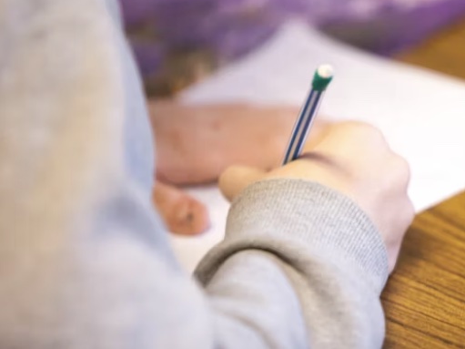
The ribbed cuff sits 59 cm from the camera.
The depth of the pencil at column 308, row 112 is 65 cm.
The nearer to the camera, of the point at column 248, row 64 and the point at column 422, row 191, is the point at column 422, row 191.
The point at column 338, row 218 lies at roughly 60 cm from the camera.
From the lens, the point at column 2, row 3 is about 54 cm away.
